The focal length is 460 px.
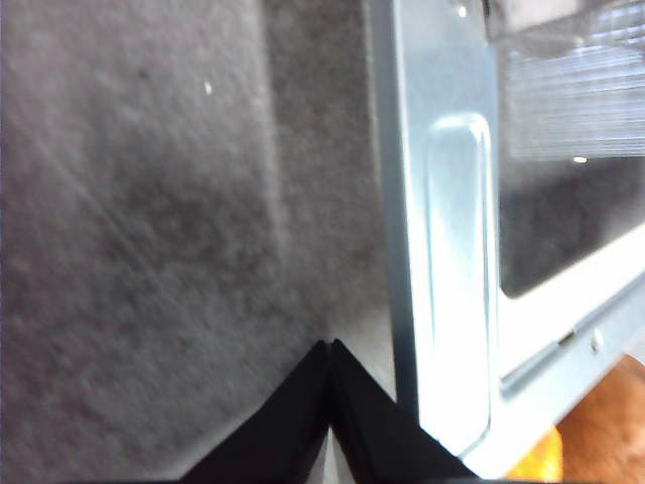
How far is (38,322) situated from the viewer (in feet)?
0.270

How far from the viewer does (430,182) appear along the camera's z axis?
0.091 m

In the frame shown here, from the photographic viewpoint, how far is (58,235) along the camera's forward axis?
83mm

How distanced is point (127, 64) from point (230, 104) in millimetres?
22

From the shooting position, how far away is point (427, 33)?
0.088 metres

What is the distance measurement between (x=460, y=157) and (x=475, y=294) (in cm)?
3.0

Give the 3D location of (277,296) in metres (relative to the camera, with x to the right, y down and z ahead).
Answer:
(-0.013, 0.014, 0.115)

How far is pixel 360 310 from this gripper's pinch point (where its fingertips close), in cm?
1.7

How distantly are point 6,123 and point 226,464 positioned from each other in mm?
66

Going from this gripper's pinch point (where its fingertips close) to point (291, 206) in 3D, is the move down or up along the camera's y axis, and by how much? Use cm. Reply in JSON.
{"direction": "up", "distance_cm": 3.9}

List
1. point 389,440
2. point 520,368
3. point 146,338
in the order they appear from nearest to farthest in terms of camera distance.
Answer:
point 389,440 → point 146,338 → point 520,368

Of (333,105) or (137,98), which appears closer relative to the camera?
(137,98)

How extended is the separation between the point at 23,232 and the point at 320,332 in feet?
0.242

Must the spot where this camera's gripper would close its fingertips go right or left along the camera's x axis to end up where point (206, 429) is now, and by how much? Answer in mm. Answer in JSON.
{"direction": "left", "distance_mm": 30}

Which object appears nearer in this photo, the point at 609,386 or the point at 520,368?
the point at 520,368

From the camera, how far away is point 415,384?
9.4cm

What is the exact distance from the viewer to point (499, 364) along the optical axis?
0.360ft

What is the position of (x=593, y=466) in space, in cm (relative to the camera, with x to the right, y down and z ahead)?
(10.4, 8.9, 18.2)

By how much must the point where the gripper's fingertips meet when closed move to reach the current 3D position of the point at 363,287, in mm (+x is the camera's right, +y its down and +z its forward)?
(9, -16, 12)

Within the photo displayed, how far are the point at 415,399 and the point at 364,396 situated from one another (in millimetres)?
13

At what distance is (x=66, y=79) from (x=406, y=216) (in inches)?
2.61

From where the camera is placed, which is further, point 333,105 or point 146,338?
point 333,105

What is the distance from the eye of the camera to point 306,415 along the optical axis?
8.7 cm

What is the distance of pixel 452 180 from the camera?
94mm

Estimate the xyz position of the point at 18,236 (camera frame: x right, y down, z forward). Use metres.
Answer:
(-0.053, -0.001, 0.079)

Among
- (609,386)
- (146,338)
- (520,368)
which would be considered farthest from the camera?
(609,386)

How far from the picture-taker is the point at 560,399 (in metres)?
0.127
